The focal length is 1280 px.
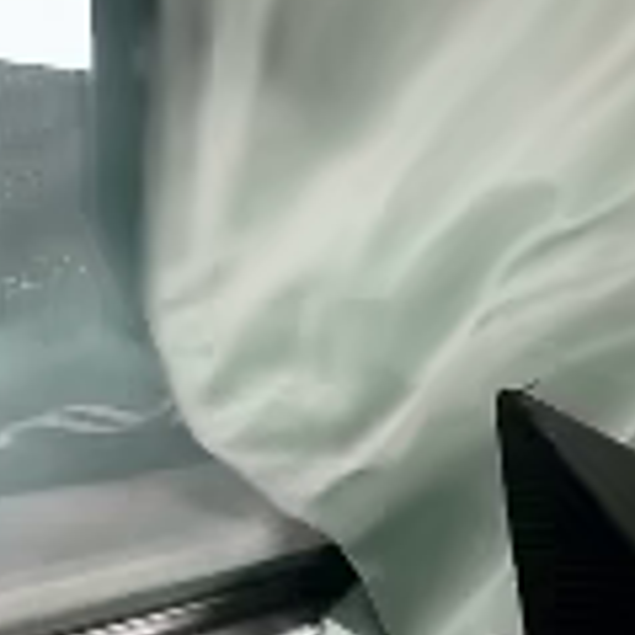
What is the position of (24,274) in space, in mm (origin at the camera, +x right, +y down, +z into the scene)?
(-40, -6, 174)

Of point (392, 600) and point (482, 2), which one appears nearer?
point (482, 2)

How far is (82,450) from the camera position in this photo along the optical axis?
0.720ft

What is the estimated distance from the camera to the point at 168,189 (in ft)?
0.58

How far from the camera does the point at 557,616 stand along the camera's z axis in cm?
10.4

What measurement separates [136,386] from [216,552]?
83 mm

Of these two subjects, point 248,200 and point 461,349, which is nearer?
point 248,200

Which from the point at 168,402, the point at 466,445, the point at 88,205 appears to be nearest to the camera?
the point at 88,205

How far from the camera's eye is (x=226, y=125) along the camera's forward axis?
0.560ft

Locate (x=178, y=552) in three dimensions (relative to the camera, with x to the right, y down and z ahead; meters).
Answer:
(-0.029, 0.050, 0.275)

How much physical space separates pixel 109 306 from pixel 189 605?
5.10 inches

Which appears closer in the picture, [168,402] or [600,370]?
[168,402]

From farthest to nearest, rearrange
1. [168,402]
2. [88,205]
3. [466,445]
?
[466,445] → [168,402] → [88,205]

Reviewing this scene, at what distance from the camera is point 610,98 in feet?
0.72

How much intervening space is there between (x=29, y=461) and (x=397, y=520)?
118mm

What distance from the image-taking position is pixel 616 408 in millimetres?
307

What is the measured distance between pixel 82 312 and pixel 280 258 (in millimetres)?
32

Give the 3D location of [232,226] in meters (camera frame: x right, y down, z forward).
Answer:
(-0.013, -0.013, 0.188)

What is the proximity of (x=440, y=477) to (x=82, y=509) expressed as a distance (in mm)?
95

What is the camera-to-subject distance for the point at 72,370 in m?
0.20

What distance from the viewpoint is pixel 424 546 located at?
1.025 feet

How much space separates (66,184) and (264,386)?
0.07 m

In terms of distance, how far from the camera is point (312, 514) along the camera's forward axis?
0.28 m
